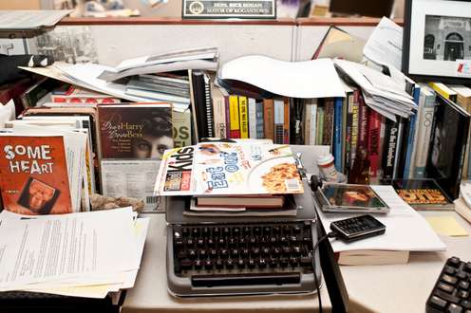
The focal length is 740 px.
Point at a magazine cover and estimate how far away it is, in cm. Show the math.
Position in the image: (229, 171)
Edge pixels: (159, 171), (295, 169)
Size in pixels = √((295 - 159)² + (171 - 169)²) = 136 px
Actual size ≈ 26.6 cm
Depth = focal length · actual size / size in pixels = 740 · 26.6 / 136 = 144.7 cm
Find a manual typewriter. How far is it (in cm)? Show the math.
Position in the image: (242, 251)
Edge pixels: (168, 253), (318, 253)
Size in pixels = 318 - 168 = 150 px
Actual size ≈ 27.6 cm
Depth = focal length · actual size / size in pixels = 740 · 27.6 / 150 = 136.2 cm
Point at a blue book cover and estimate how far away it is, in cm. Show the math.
Position in the image: (411, 134)
Edge pixels: (405, 178), (417, 84)
Size in pixels = √((417 - 405)² + (178 - 84)²) = 95 px
Actual size ≈ 20.9 cm
Depth = focal length · actual size / size in pixels = 740 · 20.9 / 95 = 162.8 cm
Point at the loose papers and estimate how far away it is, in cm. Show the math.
Position in the image: (286, 76)
Edge pixels: (221, 68), (341, 83)
Size in pixels = √((341 - 221)² + (83 - 68)²) = 121 px
Actual size ≈ 26.5 cm
Depth = focal length · actual size / size in pixels = 740 · 26.5 / 121 = 162.1 cm
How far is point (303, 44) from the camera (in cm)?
174.4
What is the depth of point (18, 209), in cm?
148.4
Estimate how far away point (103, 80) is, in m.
1.647
